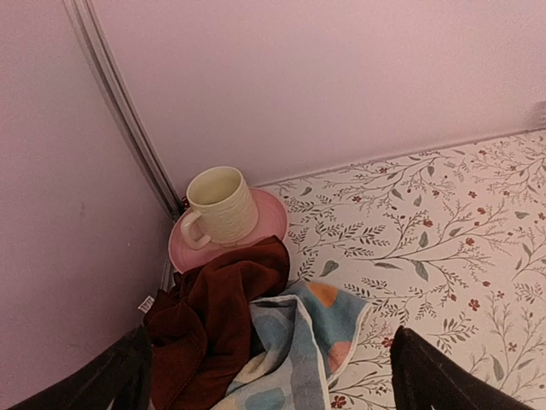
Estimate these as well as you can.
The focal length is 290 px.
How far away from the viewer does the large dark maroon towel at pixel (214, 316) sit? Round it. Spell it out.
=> thirty centimetres
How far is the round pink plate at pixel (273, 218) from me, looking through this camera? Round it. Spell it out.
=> forty-seven centimetres
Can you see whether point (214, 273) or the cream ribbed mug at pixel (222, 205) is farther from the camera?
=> the cream ribbed mug at pixel (222, 205)
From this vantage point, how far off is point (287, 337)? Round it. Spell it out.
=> twenty-eight centimetres
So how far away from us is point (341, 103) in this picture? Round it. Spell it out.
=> forty-eight centimetres
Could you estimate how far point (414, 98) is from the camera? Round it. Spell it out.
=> forty-eight centimetres
